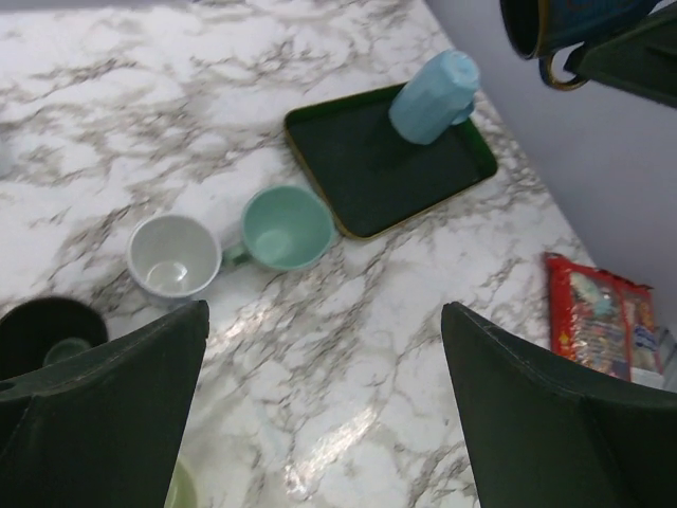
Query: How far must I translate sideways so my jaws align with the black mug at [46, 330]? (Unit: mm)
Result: 214 mm to the left
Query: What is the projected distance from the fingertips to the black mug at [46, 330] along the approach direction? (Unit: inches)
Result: Approx. 2.9 in
